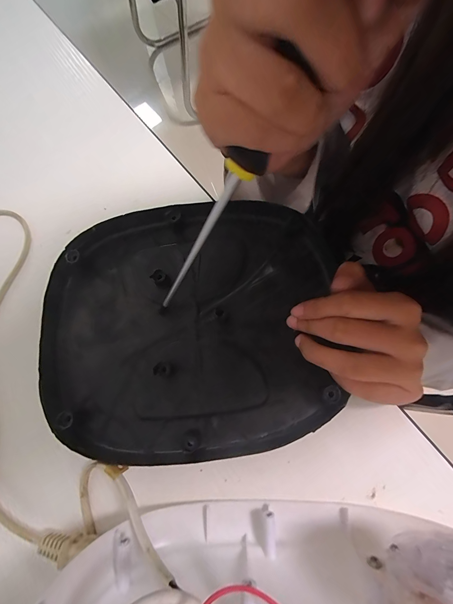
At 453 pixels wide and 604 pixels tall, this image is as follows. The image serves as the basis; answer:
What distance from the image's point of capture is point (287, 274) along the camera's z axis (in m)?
0.23

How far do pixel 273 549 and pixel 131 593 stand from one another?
3.25 inches

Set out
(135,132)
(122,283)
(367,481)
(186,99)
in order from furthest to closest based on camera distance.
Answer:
(186,99) > (135,132) > (122,283) > (367,481)

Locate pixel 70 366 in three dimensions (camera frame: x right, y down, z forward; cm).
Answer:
(-12.0, 4.9, 21.2)

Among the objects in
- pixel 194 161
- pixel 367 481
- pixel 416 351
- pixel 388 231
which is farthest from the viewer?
pixel 194 161

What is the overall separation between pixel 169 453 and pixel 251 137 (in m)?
0.19

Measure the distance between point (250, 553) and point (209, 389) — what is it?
99 millimetres

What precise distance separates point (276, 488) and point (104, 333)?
6.64 inches

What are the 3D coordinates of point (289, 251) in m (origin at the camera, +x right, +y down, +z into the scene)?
(0.052, -0.043, 0.230)

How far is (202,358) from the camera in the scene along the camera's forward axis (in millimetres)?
212

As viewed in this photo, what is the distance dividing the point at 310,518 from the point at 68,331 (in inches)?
8.61

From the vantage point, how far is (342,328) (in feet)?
0.54

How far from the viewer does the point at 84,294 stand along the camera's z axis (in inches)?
8.94

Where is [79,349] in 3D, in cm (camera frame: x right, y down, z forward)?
(-11.5, 3.7, 21.6)

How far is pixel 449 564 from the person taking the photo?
0.394 feet

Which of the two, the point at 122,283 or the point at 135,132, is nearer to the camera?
the point at 122,283

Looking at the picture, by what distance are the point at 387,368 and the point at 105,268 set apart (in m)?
0.22

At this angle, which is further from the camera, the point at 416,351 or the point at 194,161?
the point at 194,161

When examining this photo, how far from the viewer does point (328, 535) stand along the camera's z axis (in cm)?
17.4

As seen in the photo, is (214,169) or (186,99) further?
(214,169)

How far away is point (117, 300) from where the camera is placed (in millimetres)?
225

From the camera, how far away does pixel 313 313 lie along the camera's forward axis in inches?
7.27

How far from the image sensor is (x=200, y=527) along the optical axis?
0.18 metres
